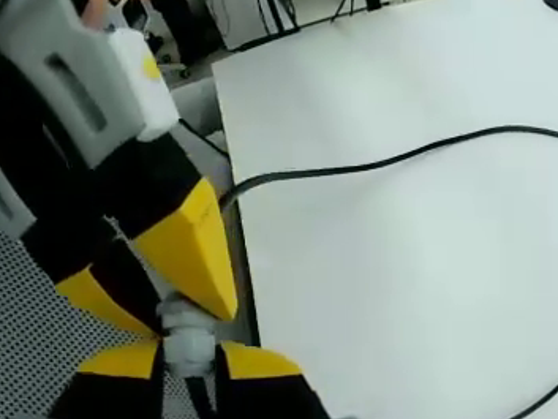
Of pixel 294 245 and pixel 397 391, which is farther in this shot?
pixel 294 245

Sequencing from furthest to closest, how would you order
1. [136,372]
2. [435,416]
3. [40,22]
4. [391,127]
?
[391,127]
[435,416]
[136,372]
[40,22]

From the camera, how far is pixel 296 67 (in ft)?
1.529

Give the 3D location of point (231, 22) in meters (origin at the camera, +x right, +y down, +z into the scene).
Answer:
(-0.195, -0.939, 1.491)

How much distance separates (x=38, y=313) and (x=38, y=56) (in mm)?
181

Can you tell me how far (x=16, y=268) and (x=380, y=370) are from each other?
0.285 metres

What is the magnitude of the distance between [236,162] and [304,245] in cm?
14.0

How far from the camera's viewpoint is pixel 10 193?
0.275 feet

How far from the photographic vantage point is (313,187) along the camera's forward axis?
13.89 inches

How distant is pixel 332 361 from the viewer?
10.17 inches

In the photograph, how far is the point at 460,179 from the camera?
0.315 m

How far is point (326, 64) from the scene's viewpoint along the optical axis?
45.4cm

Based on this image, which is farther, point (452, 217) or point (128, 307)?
point (452, 217)

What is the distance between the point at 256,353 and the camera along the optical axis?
0.322ft

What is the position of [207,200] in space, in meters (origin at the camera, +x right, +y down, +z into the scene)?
(-0.020, -0.003, 0.093)

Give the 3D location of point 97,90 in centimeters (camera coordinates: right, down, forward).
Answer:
(-4.4, -3.0, 7.1)

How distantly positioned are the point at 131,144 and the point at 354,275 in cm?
25.2

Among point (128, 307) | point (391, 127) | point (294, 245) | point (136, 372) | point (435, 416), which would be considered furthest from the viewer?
point (391, 127)

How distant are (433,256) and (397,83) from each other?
23.7 cm

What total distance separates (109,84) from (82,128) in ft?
0.049

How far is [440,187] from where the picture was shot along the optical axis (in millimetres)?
318

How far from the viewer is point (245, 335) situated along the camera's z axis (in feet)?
0.979

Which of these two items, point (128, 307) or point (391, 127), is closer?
point (128, 307)
